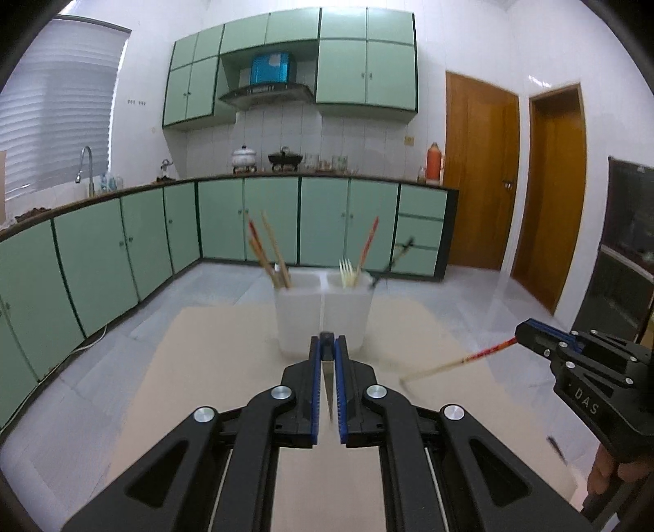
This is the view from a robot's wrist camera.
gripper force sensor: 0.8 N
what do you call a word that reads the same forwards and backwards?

a palindrome

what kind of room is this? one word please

kitchen

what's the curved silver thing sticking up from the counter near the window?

it's a faucet.

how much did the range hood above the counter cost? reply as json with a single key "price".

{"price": "can't tell from the photo"}

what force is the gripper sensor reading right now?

the gripper force sensor reads 0.8 N.

Give me the depth of the white twin-compartment holder at pixel (323, 315). (in millimeters)

379 millimetres

